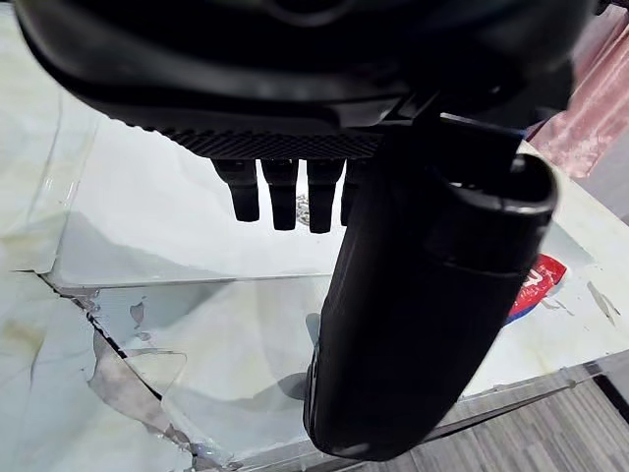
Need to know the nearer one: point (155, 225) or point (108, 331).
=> Point (108, 331).
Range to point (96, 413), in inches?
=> Approximately 4.3 inches.
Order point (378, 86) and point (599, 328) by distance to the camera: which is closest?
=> Point (378, 86).
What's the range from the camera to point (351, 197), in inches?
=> Approximately 4.6 inches.
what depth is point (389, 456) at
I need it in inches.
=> Approximately 3.0 inches.
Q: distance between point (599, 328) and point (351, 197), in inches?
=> Approximately 10.1 inches.
